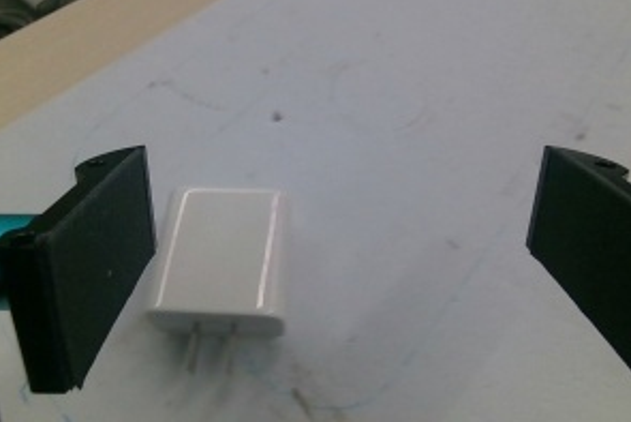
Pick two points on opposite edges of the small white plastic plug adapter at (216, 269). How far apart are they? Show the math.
Actual span ≈ 5.0 cm
Edge pixels: (215, 333), (218, 190)
Apparent span = sqrt((218 - 215)^2 + (333 - 190)^2) = 143 px
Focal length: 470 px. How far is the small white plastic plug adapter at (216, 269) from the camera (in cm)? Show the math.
Depth = focal length * actual span / apparent span = 470 * 5.0 / 143 = 16.4 cm
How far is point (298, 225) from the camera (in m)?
0.196
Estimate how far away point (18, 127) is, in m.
0.224
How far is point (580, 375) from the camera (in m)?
0.164
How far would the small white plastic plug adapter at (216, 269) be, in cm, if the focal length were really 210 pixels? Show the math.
Depth = focal length * actual span / apparent span = 210 * 5.0 / 143 = 7.3 cm
